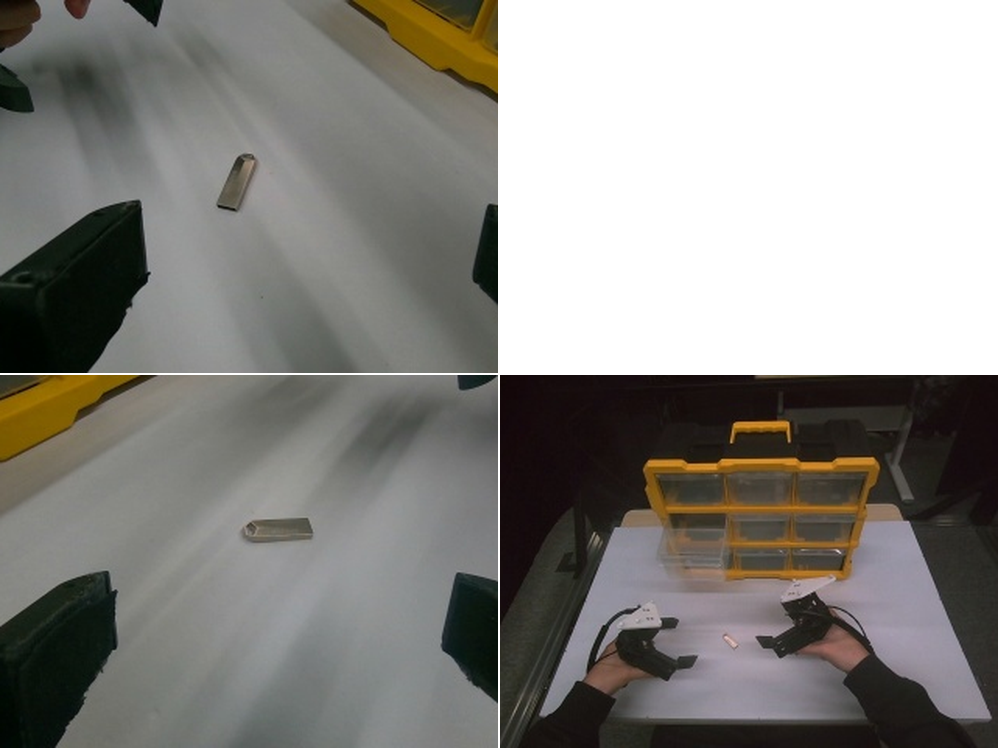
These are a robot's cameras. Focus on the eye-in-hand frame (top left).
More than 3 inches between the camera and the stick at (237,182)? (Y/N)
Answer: Y
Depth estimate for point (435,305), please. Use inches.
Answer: By my estimate, point (435,305) is 5.8 inches from the camera.
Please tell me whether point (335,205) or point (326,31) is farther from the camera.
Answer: Out of point (335,205) and point (326,31), the one further from the camera is point (326,31).
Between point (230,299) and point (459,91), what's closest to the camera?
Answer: Of the two, point (230,299) and point (459,91), the one nearest the camera is point (230,299).
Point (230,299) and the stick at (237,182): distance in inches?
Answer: The real-world distance between point (230,299) and the stick at (237,182) is approximately 2.6 inches.
